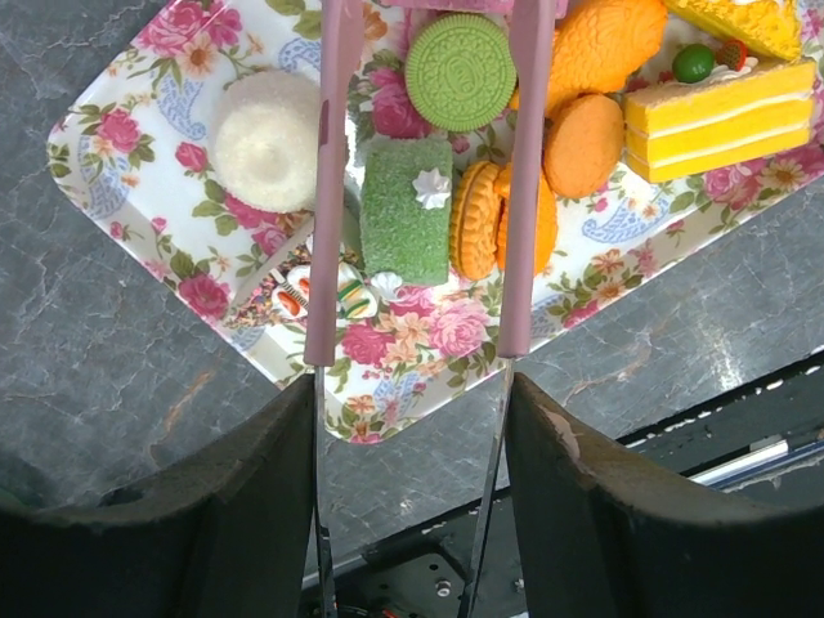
<question>If someone said the orange sandwich biscuit is to the right of the white round cake at column 267, row 122 in this photo, would they be right?</question>
<answer>yes</answer>
<question>Taking x as the pixel column, increasing rightward, which object would argmax over x return: the white round cake at column 267, row 122 or the orange sandwich biscuit?</question>
<answer>the orange sandwich biscuit</answer>
